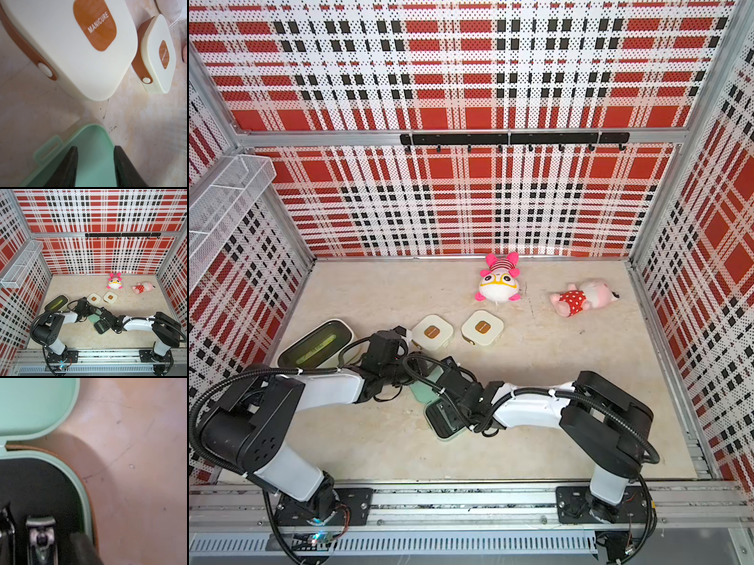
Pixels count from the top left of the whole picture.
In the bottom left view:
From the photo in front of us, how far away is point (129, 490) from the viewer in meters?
0.130

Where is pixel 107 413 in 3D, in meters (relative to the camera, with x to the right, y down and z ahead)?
(0.006, -0.027, 0.125)

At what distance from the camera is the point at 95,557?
94mm

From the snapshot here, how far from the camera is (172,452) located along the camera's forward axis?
13.2 cm

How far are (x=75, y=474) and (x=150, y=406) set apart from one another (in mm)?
50

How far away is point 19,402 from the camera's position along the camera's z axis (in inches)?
4.29

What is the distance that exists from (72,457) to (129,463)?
27 millimetres

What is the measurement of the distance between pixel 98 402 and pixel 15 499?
0.059m

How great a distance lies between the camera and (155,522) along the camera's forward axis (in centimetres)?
13.3

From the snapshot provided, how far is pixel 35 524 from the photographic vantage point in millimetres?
109

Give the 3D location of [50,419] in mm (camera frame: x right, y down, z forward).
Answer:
(-20, -22, 114)

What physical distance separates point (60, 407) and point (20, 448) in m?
0.027

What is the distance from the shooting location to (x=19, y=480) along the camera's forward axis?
0.108 meters

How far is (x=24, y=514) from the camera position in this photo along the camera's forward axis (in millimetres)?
110

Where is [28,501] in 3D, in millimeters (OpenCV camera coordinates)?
(-29, 12, 110)

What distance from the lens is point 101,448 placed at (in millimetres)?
126

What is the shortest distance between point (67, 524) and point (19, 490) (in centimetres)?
2.5
